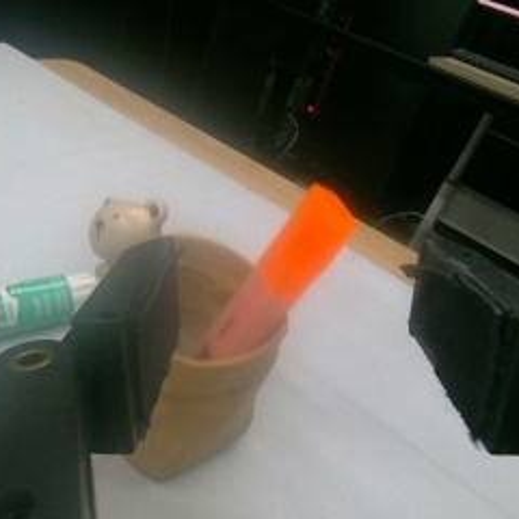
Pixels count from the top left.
Set the gripper width for the orange cap near [314, 232]: how wide is it? Report lengths in mm. Answer in JSON. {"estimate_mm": 20}
Whats the length of the orange cap near [314, 232]
Report lengths in mm. Answer in JSON. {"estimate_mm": 40}
Find the distance between the cup near [204, 409] and the orange cap near [314, 232]. Report lengths in mm. Answer in JSON. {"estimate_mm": 76}
